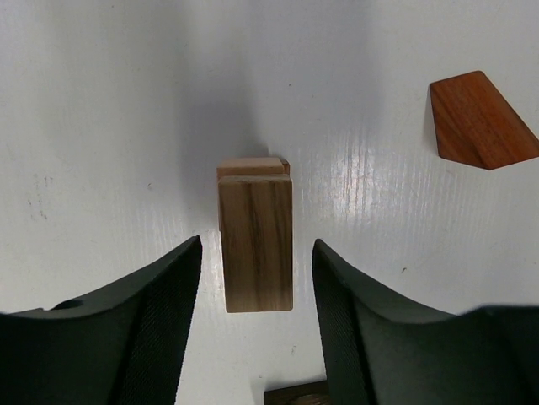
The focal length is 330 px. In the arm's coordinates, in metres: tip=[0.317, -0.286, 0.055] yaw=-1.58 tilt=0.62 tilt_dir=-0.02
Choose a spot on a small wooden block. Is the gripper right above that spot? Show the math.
Small wooden block: pixel (255, 202)
Spot straight below the gripper: (255, 243)
Offset right in the image ≈ 0.001 m
Offset up in the image ≈ 0.023 m
Image right, in the arm's axes = (cos(yaw), sin(yaw)) = (cos(-1.58), sin(-1.58)) = (-0.009, -1.000)
Image up, in the arm's axes = (-sin(yaw), cos(yaw)) = (1.000, -0.009)
Move = offset right × image right + offset up × image up = 0.001 × (-0.009, -1.000) + 0.023 × (1.000, -0.009) = (0.023, -0.001) m
New position = tip + move = (0.317, -0.286) + (0.023, -0.001) = (0.340, -0.287) m
Distance to move = √(0.023² + (-0.001)²) = 0.023 m
Lined up (within 0.02 m)? 0.023 ≥ 0.02, so no
